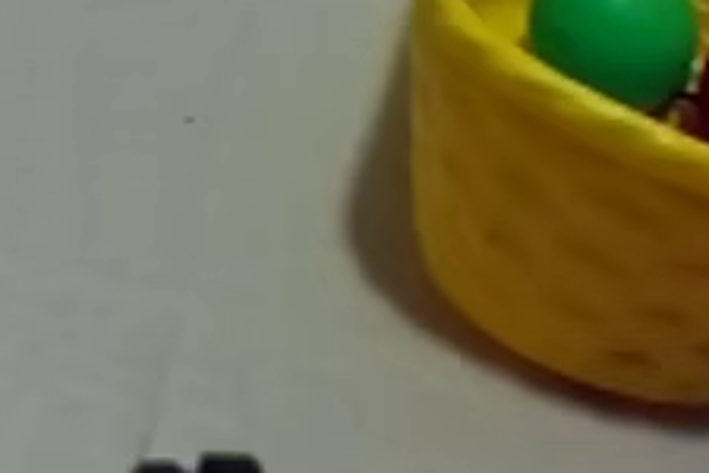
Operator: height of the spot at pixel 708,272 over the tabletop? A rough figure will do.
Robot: About 3 in.
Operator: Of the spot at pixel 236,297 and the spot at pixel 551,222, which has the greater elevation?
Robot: The spot at pixel 551,222.
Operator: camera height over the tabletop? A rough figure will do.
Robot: About 10 in.
